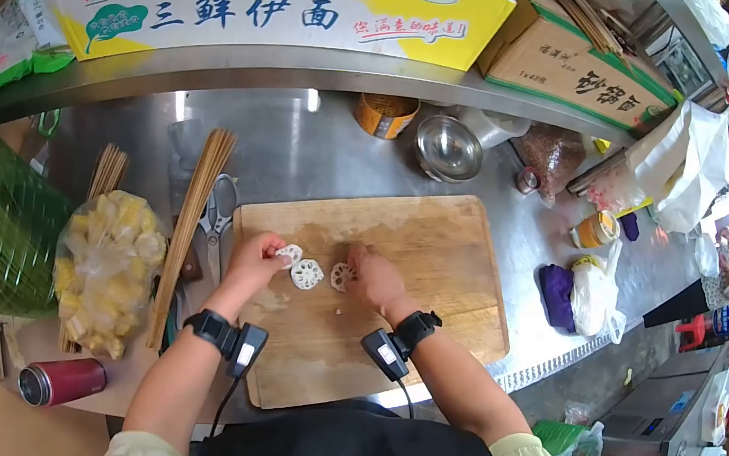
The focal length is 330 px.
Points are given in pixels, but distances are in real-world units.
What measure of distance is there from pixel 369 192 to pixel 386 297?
0.856ft

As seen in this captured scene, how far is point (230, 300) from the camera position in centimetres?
36.2

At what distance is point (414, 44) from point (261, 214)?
0.349m

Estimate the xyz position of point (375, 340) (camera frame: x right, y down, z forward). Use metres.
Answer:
(0.014, 0.139, 0.389)

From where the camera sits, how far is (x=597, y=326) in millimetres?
644

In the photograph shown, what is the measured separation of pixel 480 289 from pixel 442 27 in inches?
18.18

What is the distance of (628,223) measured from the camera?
2.936ft

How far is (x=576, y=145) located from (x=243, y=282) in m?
0.826

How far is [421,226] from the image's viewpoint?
1.902 feet

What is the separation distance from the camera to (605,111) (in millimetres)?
445

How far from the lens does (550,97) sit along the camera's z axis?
425mm

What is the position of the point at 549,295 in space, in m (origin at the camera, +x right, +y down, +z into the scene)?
(0.426, 0.155, 0.653)

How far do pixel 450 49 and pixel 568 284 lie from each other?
2.021 feet

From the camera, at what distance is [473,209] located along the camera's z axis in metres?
0.638

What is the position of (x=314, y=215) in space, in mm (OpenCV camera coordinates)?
(-84, -21, 546)

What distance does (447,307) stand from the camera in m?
0.568

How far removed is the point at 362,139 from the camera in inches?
26.09

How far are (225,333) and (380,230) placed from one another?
31.7 cm
